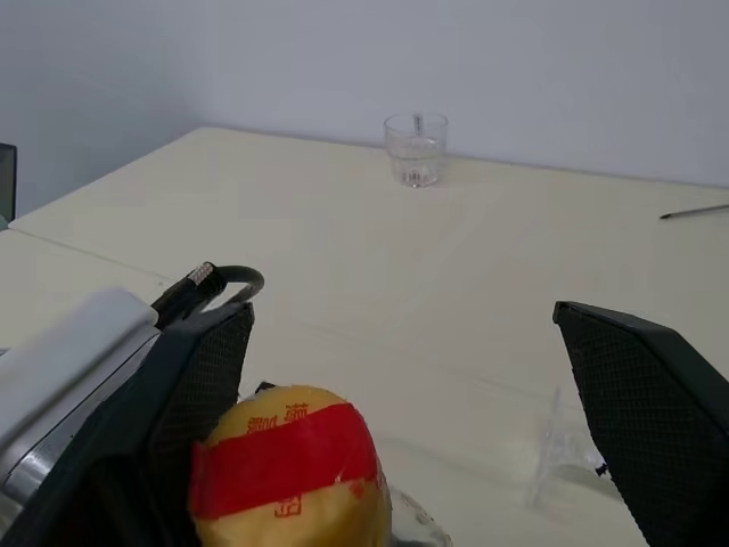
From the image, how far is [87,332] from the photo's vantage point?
0.351ft

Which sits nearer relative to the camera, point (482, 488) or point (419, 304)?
point (482, 488)

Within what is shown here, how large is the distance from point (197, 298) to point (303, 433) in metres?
0.089

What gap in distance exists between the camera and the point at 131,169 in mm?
693

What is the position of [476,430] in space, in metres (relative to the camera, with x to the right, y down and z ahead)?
(0.083, 0.107, 0.307)

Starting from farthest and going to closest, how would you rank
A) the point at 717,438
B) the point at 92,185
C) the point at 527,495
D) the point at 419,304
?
the point at 92,185
the point at 419,304
the point at 527,495
the point at 717,438

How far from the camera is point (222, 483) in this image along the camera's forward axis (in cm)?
6.7

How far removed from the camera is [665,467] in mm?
68

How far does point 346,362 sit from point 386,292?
0.299 feet

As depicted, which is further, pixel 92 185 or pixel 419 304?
pixel 92 185

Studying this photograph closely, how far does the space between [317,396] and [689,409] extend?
55 millimetres

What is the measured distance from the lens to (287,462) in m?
0.067

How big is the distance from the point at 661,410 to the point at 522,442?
25.3 cm

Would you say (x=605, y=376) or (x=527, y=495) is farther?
(x=527, y=495)

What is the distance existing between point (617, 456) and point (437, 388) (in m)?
0.265

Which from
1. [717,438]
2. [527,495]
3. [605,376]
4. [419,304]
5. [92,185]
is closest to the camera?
[717,438]

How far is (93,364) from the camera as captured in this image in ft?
0.336

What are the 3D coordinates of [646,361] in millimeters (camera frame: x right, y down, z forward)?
(47, 14, 72)

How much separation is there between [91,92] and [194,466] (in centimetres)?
97.8

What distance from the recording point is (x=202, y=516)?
0.220 feet

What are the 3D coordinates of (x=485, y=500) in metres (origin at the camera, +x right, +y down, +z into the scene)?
(0.078, 0.137, 0.269)

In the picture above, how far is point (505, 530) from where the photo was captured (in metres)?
0.254

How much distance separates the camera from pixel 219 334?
0.268 ft
